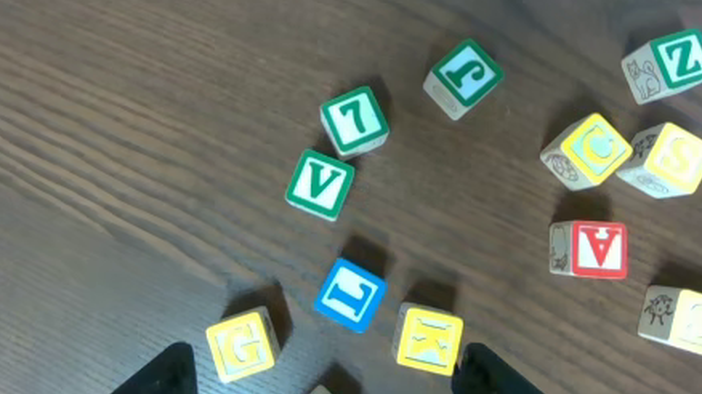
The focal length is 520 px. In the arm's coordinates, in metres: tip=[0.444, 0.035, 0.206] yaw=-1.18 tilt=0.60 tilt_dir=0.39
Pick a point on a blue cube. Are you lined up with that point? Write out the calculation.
Blue cube: pixel (346, 301)
Where the gripper would land, going straight down: (319, 303)
Offset right in the picture ≈ 0.015 m
Offset up in the picture ≈ 0.002 m
Picture right, in the arm's axes = (cos(yaw), sin(yaw)) = (cos(-1.18), sin(-1.18)) = (0.381, -0.925)
Picture up, in the arm's axes = (-sin(yaw), cos(yaw)) = (0.925, 0.381)
Move = offset right × picture right + offset up × picture up = 0.015 × (0.381, -0.925) + 0.002 × (0.925, 0.381) = (0.008, -0.013) m
Target = tip + move = (0.444, 0.035) + (0.008, -0.013) = (0.452, 0.022) m
Length of the move = √(0.008² + (-0.013)²) = 0.015 m
Lined up (within 0.02 m)? 0.015 < 0.02, so yes
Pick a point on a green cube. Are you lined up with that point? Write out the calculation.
Green cube: pixel (355, 122)
Where the gripper would land, going straight down: (319, 303)
Offset right in the picture ≈ 0.018 m
Offset up in the picture ≈ 0.097 m
Picture right, in the arm's axes = (cos(yaw), sin(yaw)) = (cos(-1.18), sin(-1.18)) = (0.381, -0.925)
Picture up, in the arm's axes = (-sin(yaw), cos(yaw)) = (0.925, 0.381)
Move = offset right × picture right + offset up × picture up = 0.018 × (0.381, -0.925) + 0.097 × (0.925, 0.381) = (0.097, 0.020) m
Target = tip + move = (0.444, 0.035) + (0.097, 0.020) = (0.541, 0.055) m
Length of the move = √(0.097² + 0.020²) = 0.099 m
Lined up (within 0.02 m)? 0.099 ≥ 0.02, so no
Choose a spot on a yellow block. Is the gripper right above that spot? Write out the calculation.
Yellow block: pixel (681, 154)
Where the gripper would land, going straight down: (319, 303)
Offset right in the picture ≈ 0.195 m
Offset up in the picture ≈ 0.080 m
Picture right, in the arm's axes = (cos(yaw), sin(yaw)) = (cos(-1.18), sin(-1.18)) = (0.381, -0.925)
Picture up, in the arm's axes = (-sin(yaw), cos(yaw)) = (0.925, 0.381)
Move = offset right × picture right + offset up × picture up = 0.195 × (0.381, -0.925) + 0.080 × (0.925, 0.381) = (0.148, -0.150) m
Target = tip + move = (0.444, 0.035) + (0.148, -0.150) = (0.592, -0.115) m
Length of the move = √(0.148² + (-0.150)²) = 0.211 m
Lined up (within 0.02 m)? 0.211 ≥ 0.02, so no
